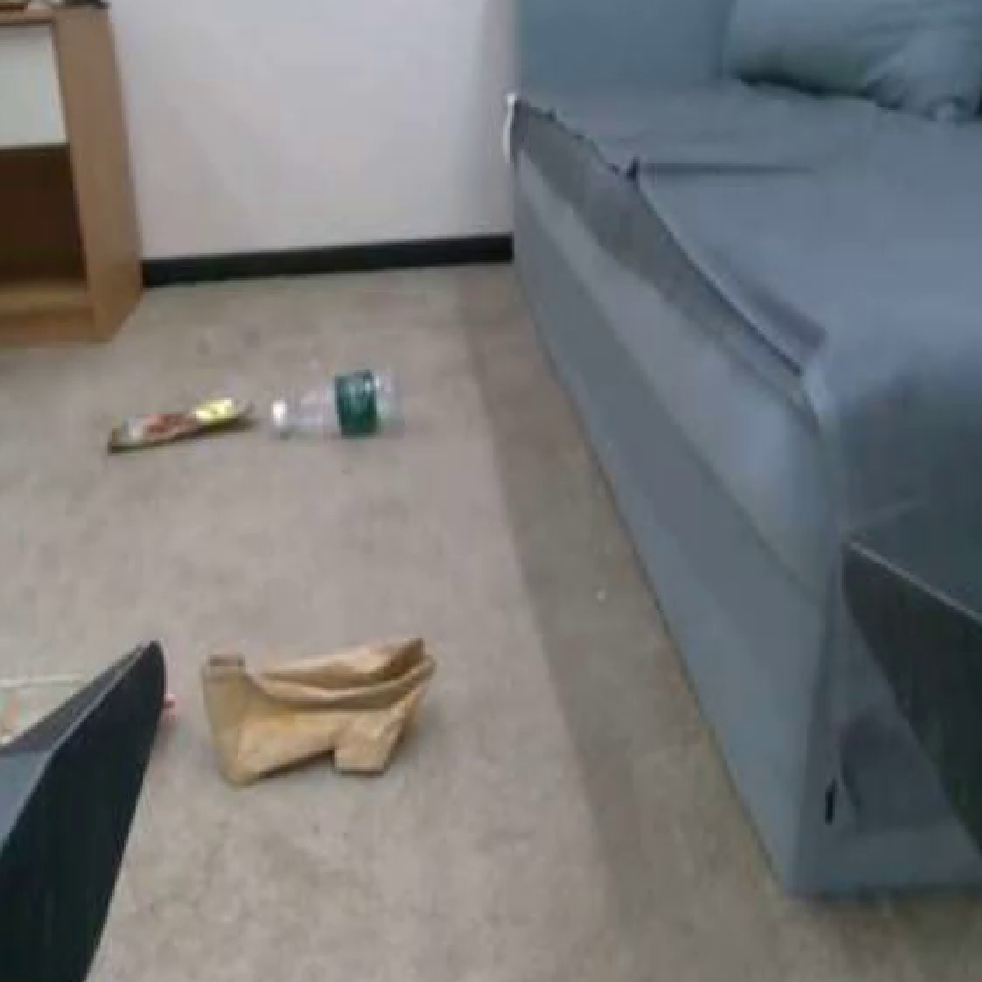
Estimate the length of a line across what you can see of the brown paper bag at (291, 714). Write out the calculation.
Real size ≈ 16.8 cm
Edge pixels: (209, 722), (420, 703)
Apparent size = sqrt((420 - 209)^2 + (722 - 703)^2) = 212 px
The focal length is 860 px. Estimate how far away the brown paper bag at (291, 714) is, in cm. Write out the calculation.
Distance from the camera = focal length * real size / apparent size = 860 * 16.8 / 212 = 68.2 cm
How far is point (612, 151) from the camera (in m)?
0.886
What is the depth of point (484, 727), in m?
0.728
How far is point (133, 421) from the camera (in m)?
1.239
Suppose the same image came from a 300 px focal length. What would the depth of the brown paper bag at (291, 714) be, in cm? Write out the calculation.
Distance from the camera = focal length * real size / apparent size = 300 * 16.8 / 212 = 23.8 cm
